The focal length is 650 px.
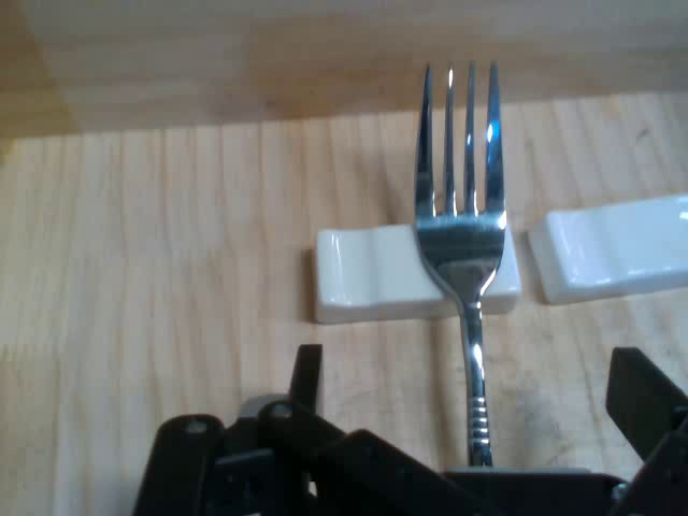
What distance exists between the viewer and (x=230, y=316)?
0.24 meters

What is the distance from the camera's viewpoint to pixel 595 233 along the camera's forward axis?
0.24 metres

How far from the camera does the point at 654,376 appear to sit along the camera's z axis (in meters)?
0.15

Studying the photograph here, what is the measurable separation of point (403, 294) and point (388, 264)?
1.2cm

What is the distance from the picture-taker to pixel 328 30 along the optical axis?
9.22 inches

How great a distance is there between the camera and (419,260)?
0.760ft

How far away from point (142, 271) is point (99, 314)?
0.02 metres

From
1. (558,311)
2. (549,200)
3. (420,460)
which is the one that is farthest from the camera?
(549,200)

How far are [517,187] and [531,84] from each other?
44 millimetres

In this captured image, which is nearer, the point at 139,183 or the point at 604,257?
the point at 604,257

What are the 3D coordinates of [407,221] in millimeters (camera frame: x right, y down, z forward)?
(25, -14, 259)

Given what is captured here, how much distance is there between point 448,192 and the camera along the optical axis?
0.23m

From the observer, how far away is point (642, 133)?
0.914 ft

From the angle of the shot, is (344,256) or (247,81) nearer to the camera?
(344,256)

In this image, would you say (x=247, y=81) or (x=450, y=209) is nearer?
(x=450, y=209)

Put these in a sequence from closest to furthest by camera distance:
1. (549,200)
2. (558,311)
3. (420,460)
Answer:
1. (420,460)
2. (558,311)
3. (549,200)

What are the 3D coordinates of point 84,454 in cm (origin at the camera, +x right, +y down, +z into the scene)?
(-8.8, 6.7, 22.2)

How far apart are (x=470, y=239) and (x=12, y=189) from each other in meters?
0.18

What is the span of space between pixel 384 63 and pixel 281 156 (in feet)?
0.18

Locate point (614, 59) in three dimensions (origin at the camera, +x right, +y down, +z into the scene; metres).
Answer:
(0.108, -0.079, 0.264)

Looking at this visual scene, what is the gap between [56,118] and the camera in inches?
10.33

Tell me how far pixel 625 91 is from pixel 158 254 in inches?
8.18

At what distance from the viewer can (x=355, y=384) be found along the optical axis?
0.23 m
